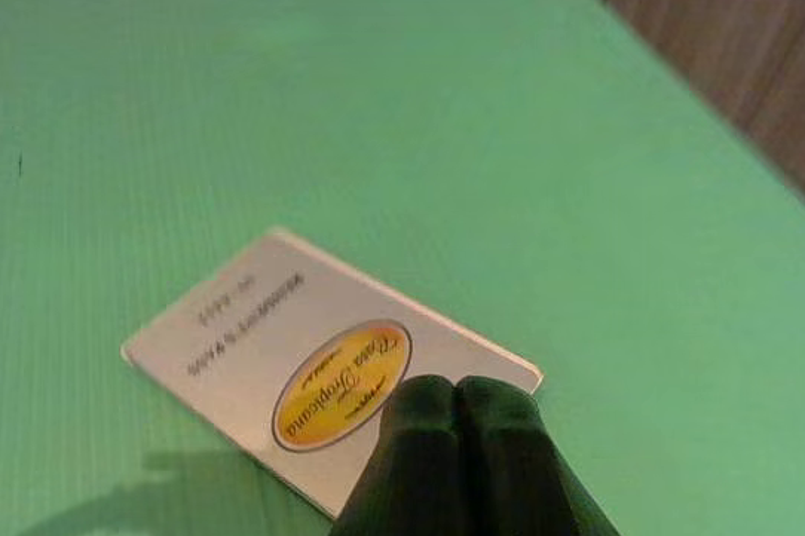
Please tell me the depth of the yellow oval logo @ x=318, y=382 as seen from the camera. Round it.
13 centimeters.
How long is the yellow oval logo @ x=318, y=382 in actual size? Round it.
4 centimeters.
